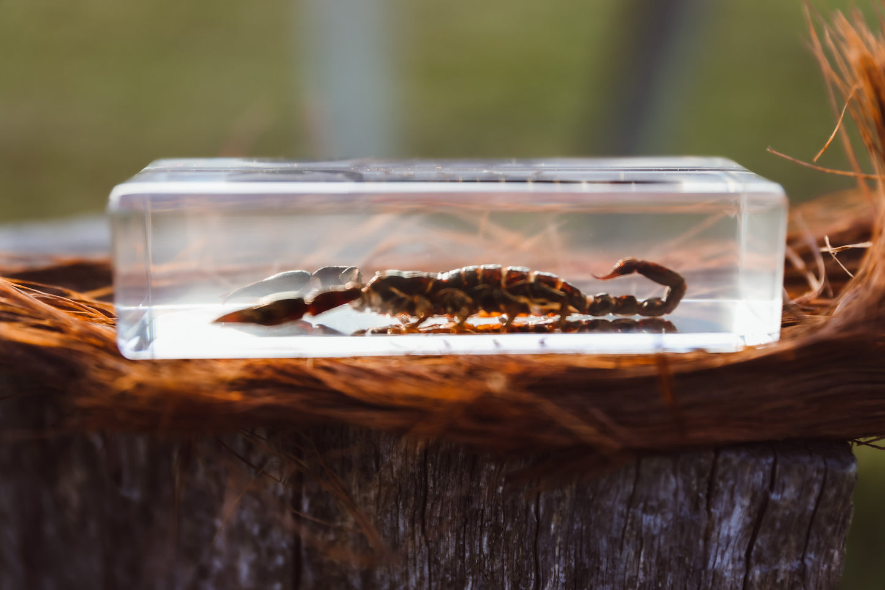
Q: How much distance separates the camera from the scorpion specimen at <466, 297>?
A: roughly 11.4 cm
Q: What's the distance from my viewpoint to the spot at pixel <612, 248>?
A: roughly 12.3 cm
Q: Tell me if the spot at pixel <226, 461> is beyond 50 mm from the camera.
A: yes
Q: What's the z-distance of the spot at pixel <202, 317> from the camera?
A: roughly 11.6 cm
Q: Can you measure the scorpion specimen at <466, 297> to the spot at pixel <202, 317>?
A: roughly 2.9 cm
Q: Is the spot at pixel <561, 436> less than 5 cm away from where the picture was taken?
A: no
